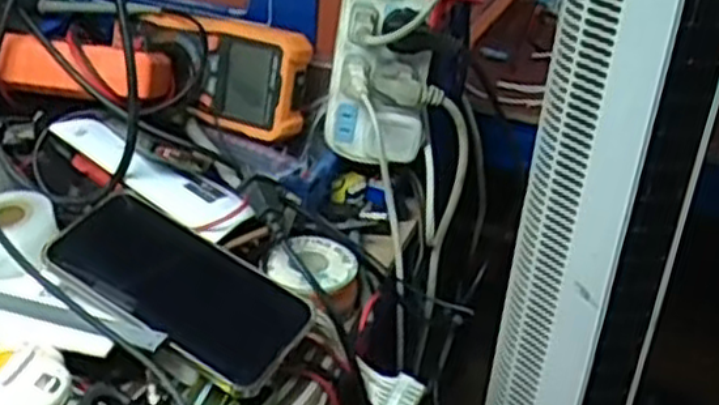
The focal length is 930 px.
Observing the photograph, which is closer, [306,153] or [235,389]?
[235,389]

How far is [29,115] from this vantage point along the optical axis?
68.1cm

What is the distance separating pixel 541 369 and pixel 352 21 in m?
0.335

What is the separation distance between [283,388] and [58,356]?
14.2 cm

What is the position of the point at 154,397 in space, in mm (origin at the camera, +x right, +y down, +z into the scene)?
(-118, 112, 537)

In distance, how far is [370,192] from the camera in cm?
76.5

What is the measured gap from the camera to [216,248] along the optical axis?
592mm

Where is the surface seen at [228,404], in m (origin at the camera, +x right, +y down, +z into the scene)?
(-0.076, 0.116, 0.539)

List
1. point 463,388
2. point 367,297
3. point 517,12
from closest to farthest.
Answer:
point 367,297 < point 517,12 < point 463,388

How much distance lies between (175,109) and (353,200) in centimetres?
16.6

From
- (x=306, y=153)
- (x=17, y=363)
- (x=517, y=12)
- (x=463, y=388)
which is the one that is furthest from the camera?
(x=463, y=388)

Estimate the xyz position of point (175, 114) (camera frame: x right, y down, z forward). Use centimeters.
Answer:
(-14.1, -6.8, 70.9)

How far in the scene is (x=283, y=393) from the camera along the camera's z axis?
1.928 ft

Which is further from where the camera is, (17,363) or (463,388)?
(463,388)

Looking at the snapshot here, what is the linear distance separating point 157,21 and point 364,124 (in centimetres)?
18.1

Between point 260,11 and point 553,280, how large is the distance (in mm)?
315

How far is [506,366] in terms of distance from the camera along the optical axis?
823 mm

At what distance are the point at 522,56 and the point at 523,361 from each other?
0.309 m

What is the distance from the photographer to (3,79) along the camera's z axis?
25.18 inches

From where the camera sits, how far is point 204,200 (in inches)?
25.08

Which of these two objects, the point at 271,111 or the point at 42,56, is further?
the point at 271,111

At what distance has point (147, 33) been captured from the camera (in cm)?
72.6

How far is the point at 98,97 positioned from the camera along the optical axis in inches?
25.07
